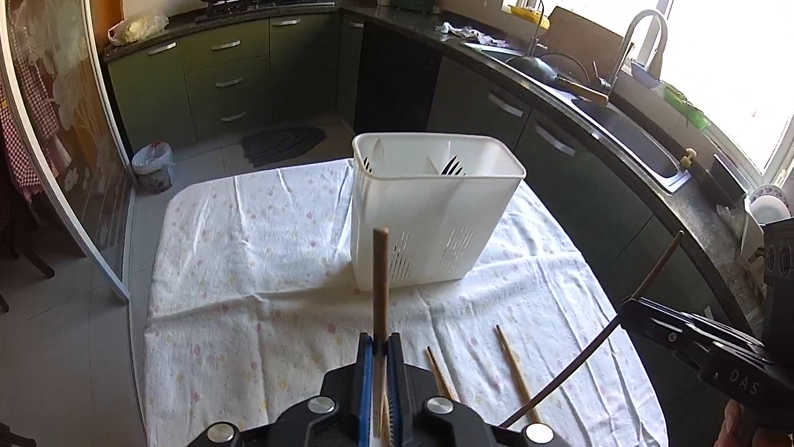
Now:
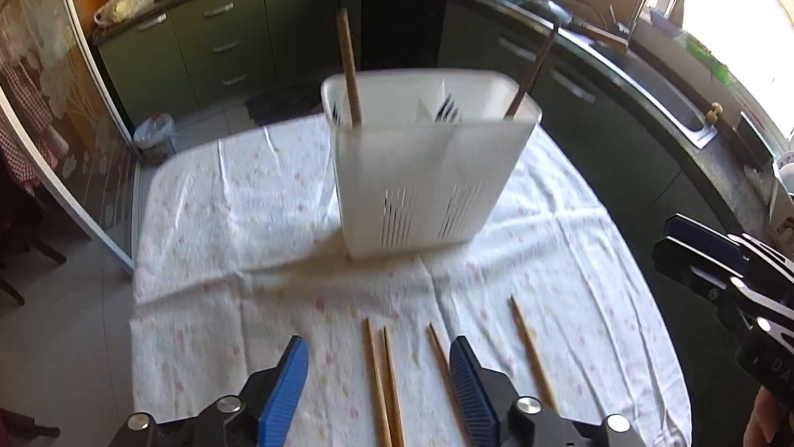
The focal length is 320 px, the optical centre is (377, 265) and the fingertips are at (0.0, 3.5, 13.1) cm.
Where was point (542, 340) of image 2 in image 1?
[524, 363]
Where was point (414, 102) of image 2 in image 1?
[423, 158]
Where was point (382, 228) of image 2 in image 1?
[390, 265]
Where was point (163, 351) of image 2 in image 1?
[179, 363]
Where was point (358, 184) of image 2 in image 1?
[377, 225]
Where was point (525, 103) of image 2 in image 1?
[513, 163]
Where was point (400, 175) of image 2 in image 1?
[410, 219]
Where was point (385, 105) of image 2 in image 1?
[400, 159]
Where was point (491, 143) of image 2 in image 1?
[483, 195]
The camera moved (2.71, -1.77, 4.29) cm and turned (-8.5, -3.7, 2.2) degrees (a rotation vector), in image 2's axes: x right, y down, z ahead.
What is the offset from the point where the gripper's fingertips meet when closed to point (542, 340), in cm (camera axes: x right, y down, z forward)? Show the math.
Same point in image 1: (524, 363)
Lens distortion: too large to triangulate
Depth ~ 26.8 cm
Right of the camera ~ 15.5 cm
Down from the camera ~ 7.1 cm
Offset = (right, down, depth) - fingertips = (15.5, 7.1, 26.8) - (0.0, 3.5, 13.1) = (15.5, 3.6, 13.7) cm
Would closing now pinch that exact spot? no
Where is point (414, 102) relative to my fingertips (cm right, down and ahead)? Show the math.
Same point in image 1: (423, 158)
Lens distortion: large, but it has little effect on this depth
Corrected for the turn = (423, 158) rotated by (8.5, 3.7, -2.2) degrees = (443, 98)
Disparity in x = 443 - 414 = 29 px
Pixels from centre = 443 - 377 = 66 px
Depth = (focal length * move right - pixels from centre * move ahead) / disparity = (320 * 2.71 - 66 * 4.29) / 29 = (867.2 - 283.14) / 29 = 584.06 / 29 = 20.1 cm
Right of the camera ~ 2.5 cm
Down from the camera ~ -11.3 cm
Offset = (right, down, depth) - fingertips = (2.5, -11.3, 20.1) - (0.0, 3.5, 13.1) = (2.5, -14.8, 7.0) cm
Would closing now pinch that exact spot? no
